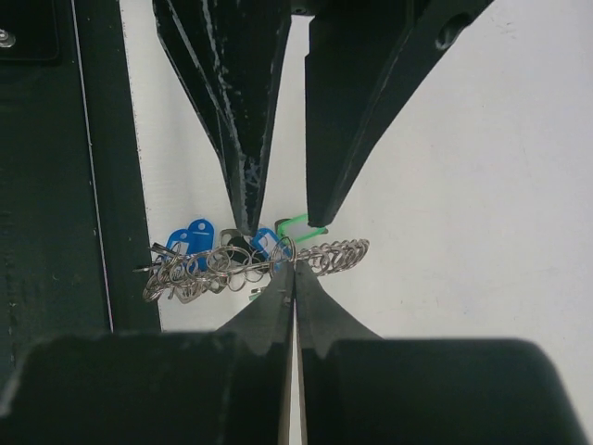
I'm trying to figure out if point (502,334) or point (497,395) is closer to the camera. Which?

Point (497,395)

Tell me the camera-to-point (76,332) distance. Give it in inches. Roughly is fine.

11 inches

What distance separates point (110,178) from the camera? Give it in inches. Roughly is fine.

12 inches

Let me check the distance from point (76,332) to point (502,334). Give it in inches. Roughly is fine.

16 inches

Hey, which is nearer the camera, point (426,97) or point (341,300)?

Point (341,300)

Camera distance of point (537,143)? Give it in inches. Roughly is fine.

18 inches

